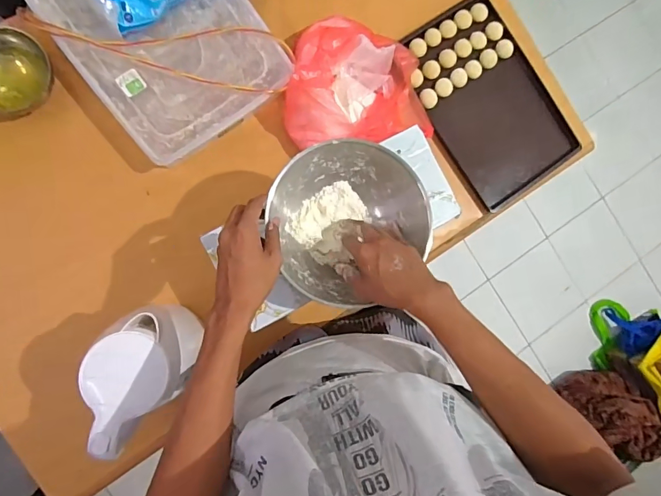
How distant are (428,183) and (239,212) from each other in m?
0.312

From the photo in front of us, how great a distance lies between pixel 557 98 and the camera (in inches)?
34.00

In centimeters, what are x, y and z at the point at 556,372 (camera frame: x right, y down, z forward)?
(89.4, 49.5, 164.0)

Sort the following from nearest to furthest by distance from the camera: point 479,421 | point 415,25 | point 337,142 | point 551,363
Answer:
point 479,421 → point 337,142 → point 415,25 → point 551,363

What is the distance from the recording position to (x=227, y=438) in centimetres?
41.5

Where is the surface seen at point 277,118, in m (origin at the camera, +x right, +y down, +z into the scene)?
(-0.096, -0.232, 0.766)

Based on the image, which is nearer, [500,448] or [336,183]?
[500,448]

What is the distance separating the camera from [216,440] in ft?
1.325

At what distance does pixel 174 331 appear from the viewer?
0.574 m

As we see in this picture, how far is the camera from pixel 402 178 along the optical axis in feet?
1.906

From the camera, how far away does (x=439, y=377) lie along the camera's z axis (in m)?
0.524

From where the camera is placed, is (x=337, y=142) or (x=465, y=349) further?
(x=337, y=142)

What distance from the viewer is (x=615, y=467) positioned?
0.368 metres

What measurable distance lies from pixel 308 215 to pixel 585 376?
146.1cm

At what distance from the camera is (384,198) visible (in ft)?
2.034

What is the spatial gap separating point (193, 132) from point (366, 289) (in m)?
0.387

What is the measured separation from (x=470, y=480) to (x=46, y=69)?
79.7cm

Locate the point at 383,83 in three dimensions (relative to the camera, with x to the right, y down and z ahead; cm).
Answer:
(9.5, -29.7, 76.7)

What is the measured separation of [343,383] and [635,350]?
5.128ft

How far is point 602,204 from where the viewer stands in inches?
69.76

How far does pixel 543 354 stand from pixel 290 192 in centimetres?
146.0

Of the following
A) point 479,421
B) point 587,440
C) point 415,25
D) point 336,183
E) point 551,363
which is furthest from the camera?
point 551,363

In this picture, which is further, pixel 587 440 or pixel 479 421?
pixel 479 421
